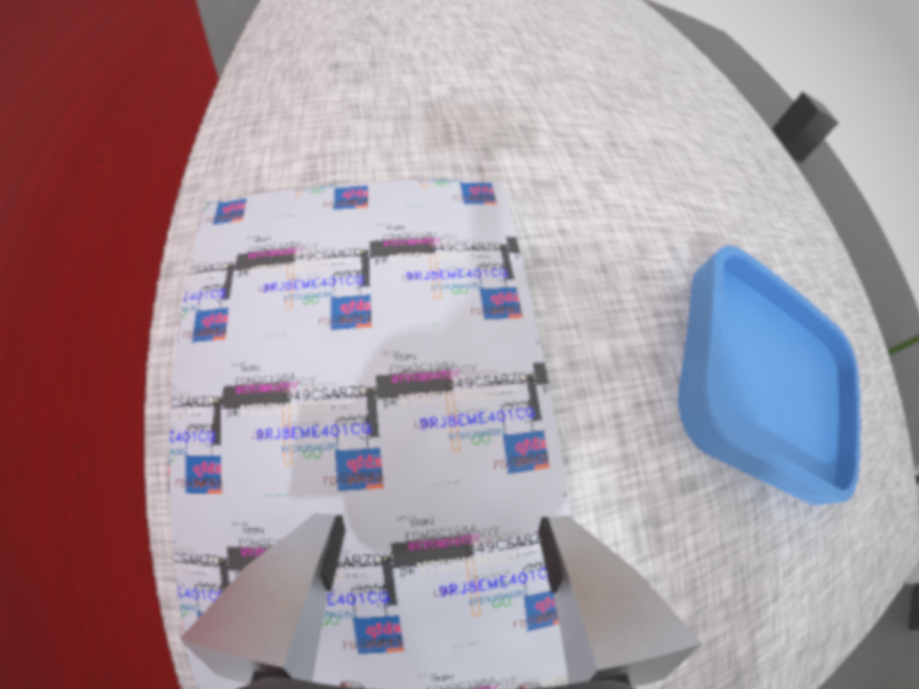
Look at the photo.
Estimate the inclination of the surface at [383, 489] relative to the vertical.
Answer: 90°.
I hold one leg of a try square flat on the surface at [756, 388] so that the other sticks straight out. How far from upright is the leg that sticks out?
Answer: 0°.
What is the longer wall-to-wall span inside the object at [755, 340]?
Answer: 15 cm.
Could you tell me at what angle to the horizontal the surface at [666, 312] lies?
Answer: 0°.
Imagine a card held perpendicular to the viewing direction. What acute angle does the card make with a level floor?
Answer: 23°.
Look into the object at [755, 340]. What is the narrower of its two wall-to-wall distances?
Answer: 12 cm.
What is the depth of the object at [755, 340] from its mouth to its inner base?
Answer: 2 cm.
